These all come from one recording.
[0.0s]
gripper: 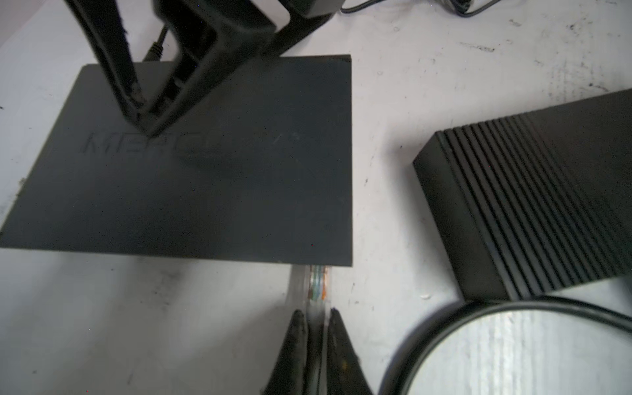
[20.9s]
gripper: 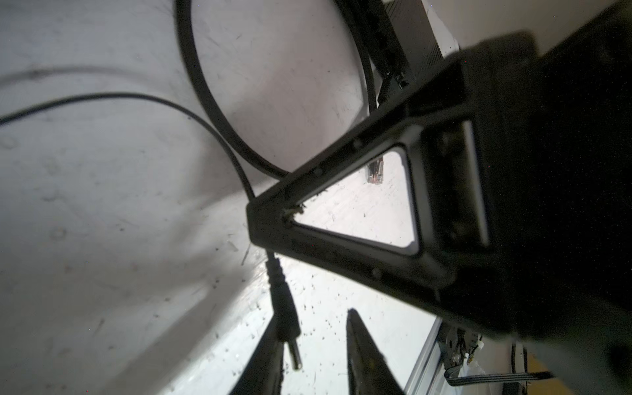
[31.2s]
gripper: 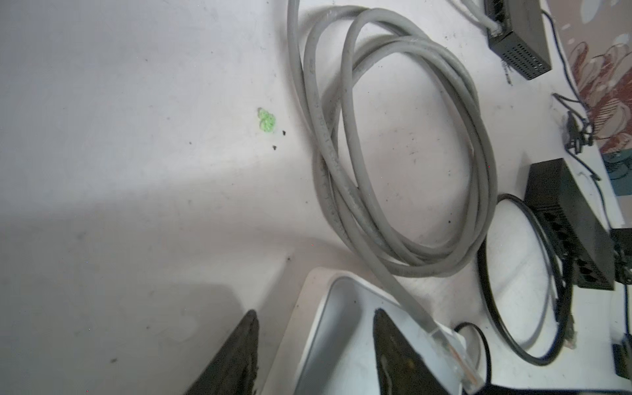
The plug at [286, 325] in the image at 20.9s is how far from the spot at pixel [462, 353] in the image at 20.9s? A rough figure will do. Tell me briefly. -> Around 32 cm, point to point.
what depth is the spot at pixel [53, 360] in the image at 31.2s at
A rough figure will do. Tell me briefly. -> Roughly 7 cm from the viewpoint.
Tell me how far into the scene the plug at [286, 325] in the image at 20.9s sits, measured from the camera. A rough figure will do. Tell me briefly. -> 8 cm.
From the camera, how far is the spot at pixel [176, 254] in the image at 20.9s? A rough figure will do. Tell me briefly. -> Depth: 10 cm.
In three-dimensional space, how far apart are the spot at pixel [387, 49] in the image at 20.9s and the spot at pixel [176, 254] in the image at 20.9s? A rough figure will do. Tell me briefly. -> I get 19 cm.
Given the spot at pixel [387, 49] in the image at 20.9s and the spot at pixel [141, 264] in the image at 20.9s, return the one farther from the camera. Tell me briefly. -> the spot at pixel [387, 49] in the image at 20.9s
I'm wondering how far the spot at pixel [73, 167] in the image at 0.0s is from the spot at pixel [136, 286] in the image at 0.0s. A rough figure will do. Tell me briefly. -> My estimate is 7 cm.
